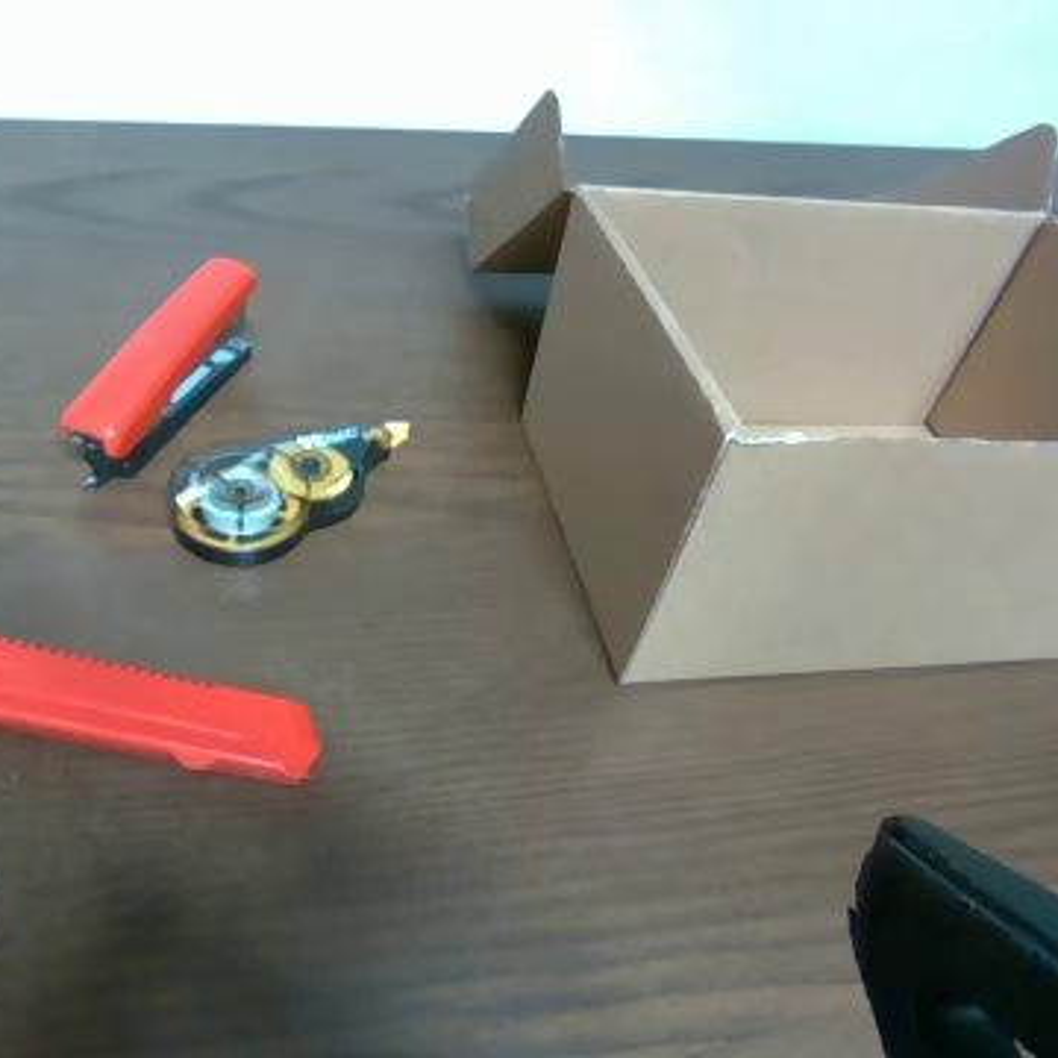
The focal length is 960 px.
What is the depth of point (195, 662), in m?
0.281
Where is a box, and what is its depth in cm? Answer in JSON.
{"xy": [909, 454], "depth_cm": 23.8}
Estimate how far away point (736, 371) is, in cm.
38.5
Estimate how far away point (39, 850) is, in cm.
23.4
